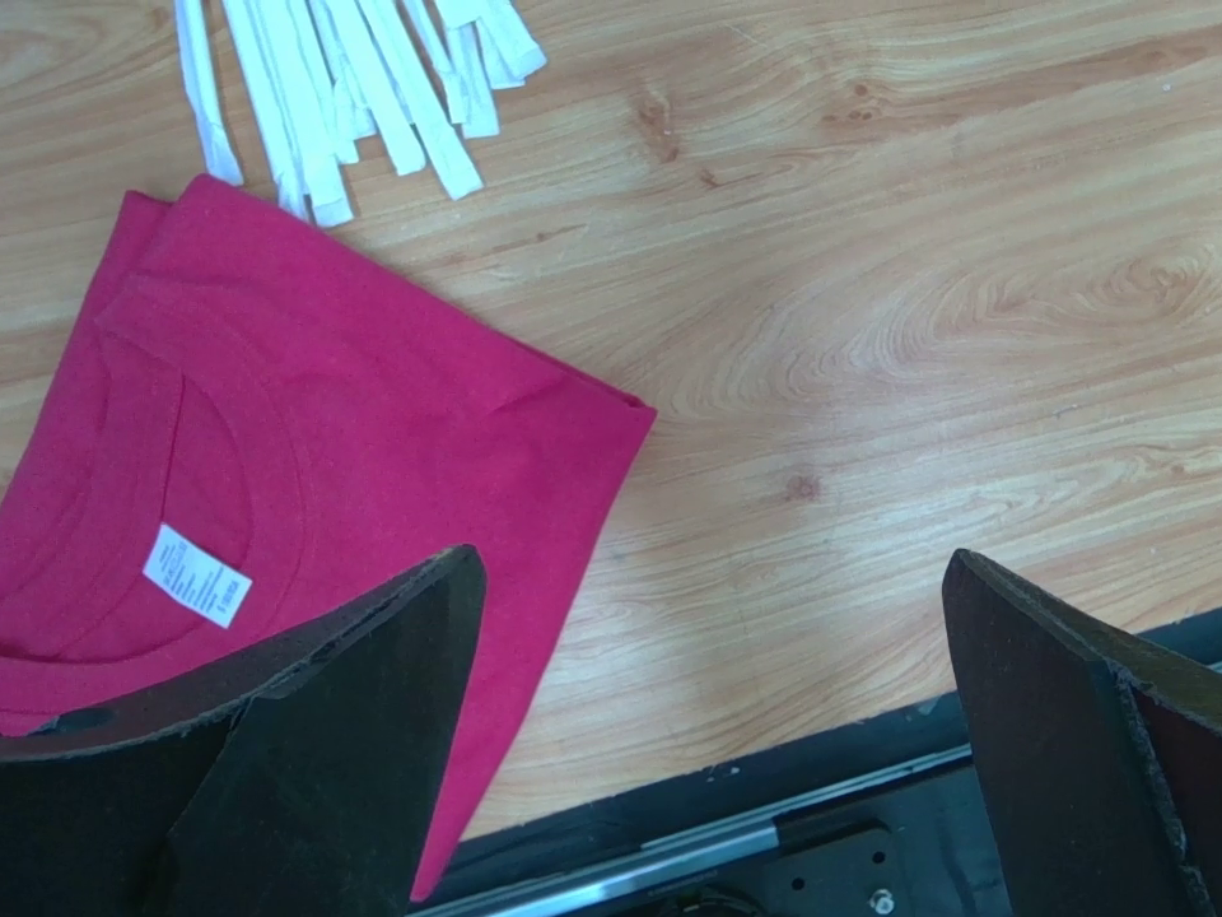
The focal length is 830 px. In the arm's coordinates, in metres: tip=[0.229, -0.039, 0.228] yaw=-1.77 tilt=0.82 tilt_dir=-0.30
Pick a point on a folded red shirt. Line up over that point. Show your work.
Folded red shirt: pixel (274, 478)
Spot straight below the gripper: (662, 475)
Error right in the image ≈ -0.157 m
Error up in the image ≈ 0.000 m
Image right, in the arm's axes = (cos(yaw), sin(yaw)) = (cos(-1.77), sin(-1.77)) = (-0.198, -0.980)
Image up, in the arm's axes = (-sin(yaw), cos(yaw)) = (0.980, -0.198)
Move = error right × image right + error up × image up = -0.157 × (-0.198, -0.980) + 0.000 × (0.980, -0.198) = (0.031, 0.154) m
Target = tip + move = (0.229, -0.039) + (0.031, 0.154) = (0.260, 0.115) m
Distance to move = √(0.031² + 0.154²) = 0.157 m
Lined up before the move (within 0.02 m)? 0.157 ≥ 0.02, so no
